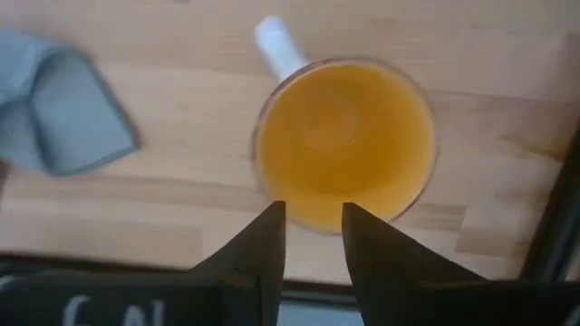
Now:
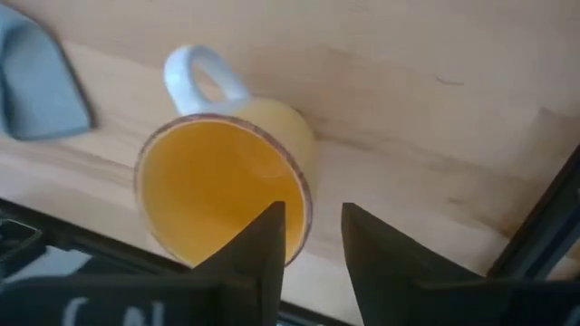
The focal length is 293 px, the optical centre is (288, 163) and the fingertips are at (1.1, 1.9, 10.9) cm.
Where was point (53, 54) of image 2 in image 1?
[87, 77]
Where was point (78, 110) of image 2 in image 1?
[119, 131]
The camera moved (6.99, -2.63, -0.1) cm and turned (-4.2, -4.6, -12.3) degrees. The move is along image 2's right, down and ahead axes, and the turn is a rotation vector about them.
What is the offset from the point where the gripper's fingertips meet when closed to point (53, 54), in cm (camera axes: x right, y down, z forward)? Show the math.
Same point in image 1: (87, 77)
Lens distortion: small
With the camera's turn undone = (87, 77) rotated by (4.2, 4.6, 12.3) degrees = (139, 20)
Disparity in x = 139 - 53 = 86 px
Pixels from centre = 139 - 288 = -149 px
Depth = (focal length * move right - pixels from centre * move ahead) / disparity = (293 * 6.99 - (-149) * (-0.1)) / 86 = (2048.07 - 14.9) / 86 = 2033.17 / 86 = 23.6 cm
Right of the camera: about -19.2 cm
Down from the camera: about -8.9 cm
From the fingertips = (right, down, depth) - fingertips = (-19.2, -8.9, 23.6) - (1.1, 1.9, 10.9) = (-20.3, -10.8, 12.7) cm
Between the fingers? no
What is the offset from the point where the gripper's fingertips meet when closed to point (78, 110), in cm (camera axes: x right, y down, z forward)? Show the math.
Same point in image 1: (119, 131)
Lens distortion: small
With the camera's turn undone = (119, 131) rotated by (4.2, 4.6, 12.3) degrees = (159, 79)
Disparity in x = 159 - 78 = 81 px
Pixels from centre = 159 - 288 = -129 px
Depth = (focal length * move right - pixels from centre * move ahead) / disparity = (293 * 6.99 - (-129) * (-0.1)) / 81 = (2048.07 - 12.9) / 81 = 2035.17 / 81 = 25.1 cm
Right of the camera: about -18.2 cm
Down from the camera: about -4.6 cm
From the fingertips = (right, down, depth) - fingertips = (-18.2, -4.6, 25.1) - (1.1, 1.9, 10.9) = (-19.3, -6.5, 14.2) cm
Between the fingers? no
